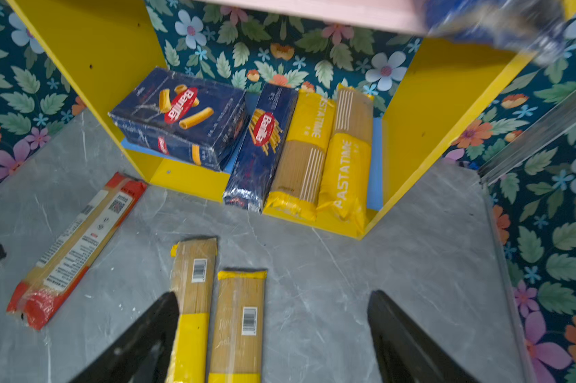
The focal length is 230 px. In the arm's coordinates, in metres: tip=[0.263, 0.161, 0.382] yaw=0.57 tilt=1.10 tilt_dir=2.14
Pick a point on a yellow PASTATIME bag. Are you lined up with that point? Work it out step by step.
Yellow PASTATIME bag: pixel (294, 188)
Going straight down, the gripper lands at: (271, 338)
Offset right in the image ≈ 0.039 m
Offset up in the image ≈ 0.171 m
Image right, in the arm's axes = (cos(yaw), sin(yaw)) = (cos(0.57), sin(0.57)) = (0.842, 0.540)
Image up, in the arm's axes = (-sin(yaw), cos(yaw)) = (-0.540, 0.842)
Move = offset right · image right + offset up · image up = 0.039 · (0.842, 0.540) + 0.171 · (-0.540, 0.842) = (-0.060, 0.165) m
Target = tip + move = (0.263, 0.161) + (-0.060, 0.165) = (0.203, 0.326) m
Length of the move = √((-0.060)² + 0.165²) = 0.176 m
Lined up (within 0.02 m)? 0.176 ≥ 0.02, so no
